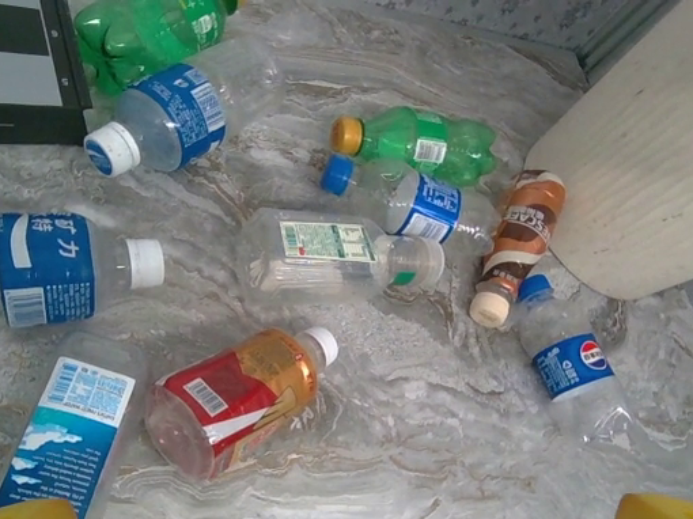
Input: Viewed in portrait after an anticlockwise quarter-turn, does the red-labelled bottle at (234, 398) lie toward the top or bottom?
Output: bottom
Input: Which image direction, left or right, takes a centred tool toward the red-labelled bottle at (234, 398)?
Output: left
